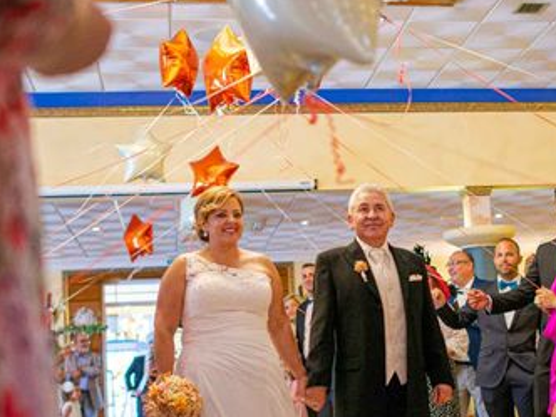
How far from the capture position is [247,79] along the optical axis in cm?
439

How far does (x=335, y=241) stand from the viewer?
51.3 feet

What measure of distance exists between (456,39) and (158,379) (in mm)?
5628

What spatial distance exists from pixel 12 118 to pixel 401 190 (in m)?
9.10

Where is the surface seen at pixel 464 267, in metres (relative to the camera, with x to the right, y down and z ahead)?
(1.22, 0.38, 6.15)

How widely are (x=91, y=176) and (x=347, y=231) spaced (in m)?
6.17

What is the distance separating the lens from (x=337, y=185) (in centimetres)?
979

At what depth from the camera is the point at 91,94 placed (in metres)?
9.38

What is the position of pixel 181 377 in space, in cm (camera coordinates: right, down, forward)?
(-34, 60, 339)

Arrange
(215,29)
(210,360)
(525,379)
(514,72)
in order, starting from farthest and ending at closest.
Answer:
(514,72) > (215,29) > (525,379) > (210,360)

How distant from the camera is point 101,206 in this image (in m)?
11.0

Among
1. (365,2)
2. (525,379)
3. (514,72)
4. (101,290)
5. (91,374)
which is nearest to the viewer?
(365,2)

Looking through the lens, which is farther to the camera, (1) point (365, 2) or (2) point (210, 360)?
(2) point (210, 360)

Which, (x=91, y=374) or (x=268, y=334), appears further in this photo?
(x=91, y=374)

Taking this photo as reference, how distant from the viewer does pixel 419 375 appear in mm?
3498

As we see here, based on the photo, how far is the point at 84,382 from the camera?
1108 centimetres

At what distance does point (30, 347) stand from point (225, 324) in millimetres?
2843

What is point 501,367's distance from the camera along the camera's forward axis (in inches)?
221

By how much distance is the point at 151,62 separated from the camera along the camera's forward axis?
28.1 feet

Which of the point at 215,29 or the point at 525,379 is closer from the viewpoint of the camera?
the point at 525,379

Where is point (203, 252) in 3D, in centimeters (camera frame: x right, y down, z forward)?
(-28, 17, 371)

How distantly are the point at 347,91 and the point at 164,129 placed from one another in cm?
186

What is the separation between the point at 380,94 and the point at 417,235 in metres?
5.39
